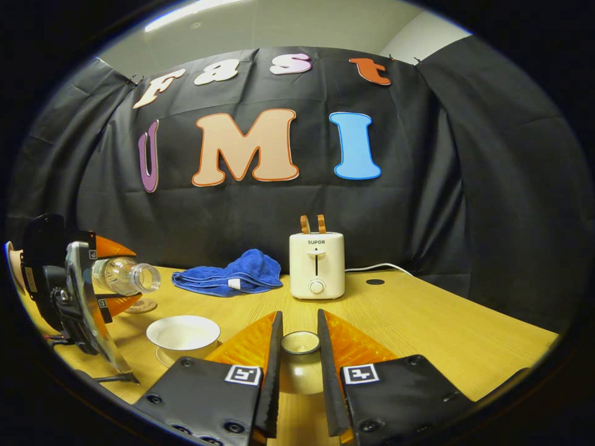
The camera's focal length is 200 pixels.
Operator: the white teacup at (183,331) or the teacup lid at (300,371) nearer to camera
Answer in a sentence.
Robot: Looking at the white teacup at (183,331) and the teacup lid at (300,371), the camera sits closer to the teacup lid.
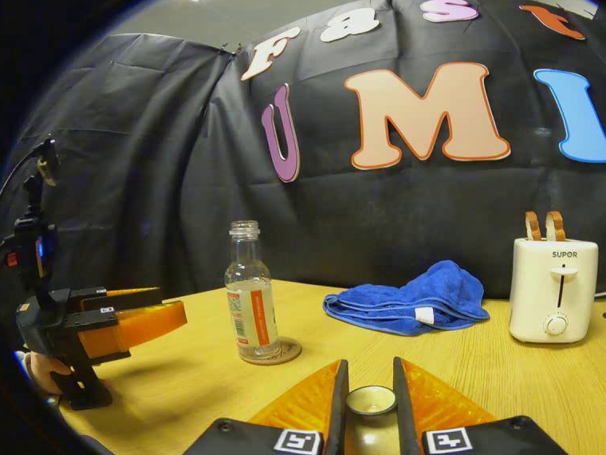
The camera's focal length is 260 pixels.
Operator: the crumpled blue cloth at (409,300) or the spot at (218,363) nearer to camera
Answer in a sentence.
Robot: Looking at the crumpled blue cloth at (409,300) and the spot at (218,363), the camera sits closer to the spot at (218,363).
